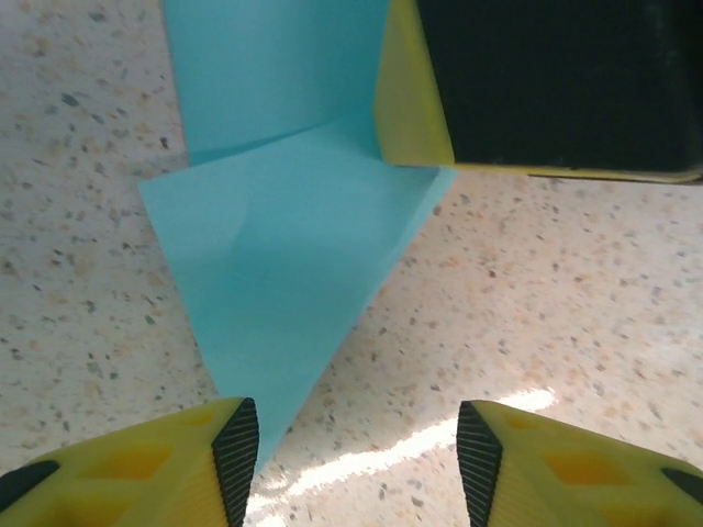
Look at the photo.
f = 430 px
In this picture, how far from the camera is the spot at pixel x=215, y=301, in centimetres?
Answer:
Around 12.9 cm.
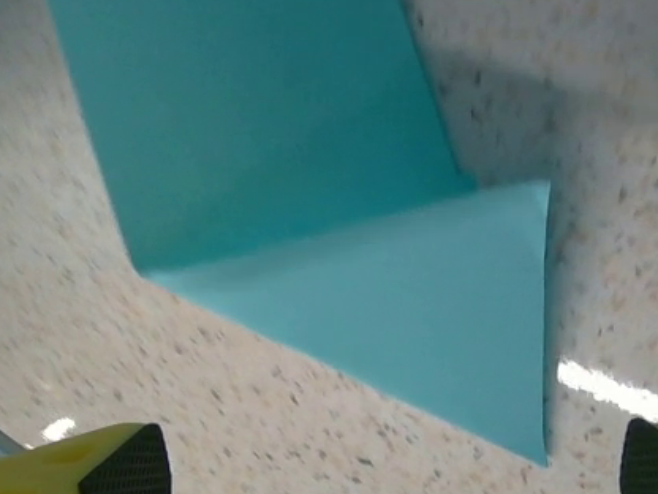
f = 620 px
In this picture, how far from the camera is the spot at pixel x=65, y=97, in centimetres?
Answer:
Around 26.2 cm.
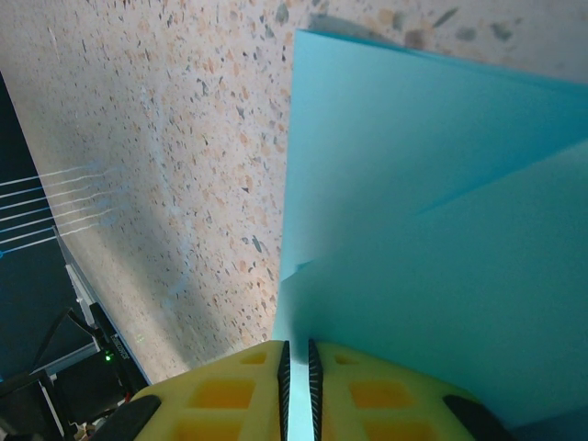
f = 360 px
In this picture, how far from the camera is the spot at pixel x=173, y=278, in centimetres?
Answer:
Around 17.7 cm.
